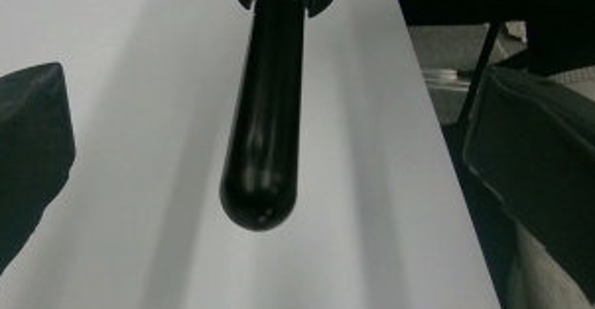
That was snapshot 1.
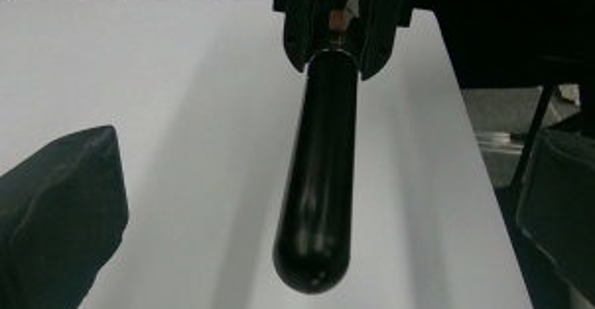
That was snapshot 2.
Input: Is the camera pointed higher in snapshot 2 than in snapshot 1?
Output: yes
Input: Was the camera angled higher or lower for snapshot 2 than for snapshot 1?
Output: higher
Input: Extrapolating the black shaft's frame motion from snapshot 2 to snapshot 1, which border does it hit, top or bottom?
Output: top
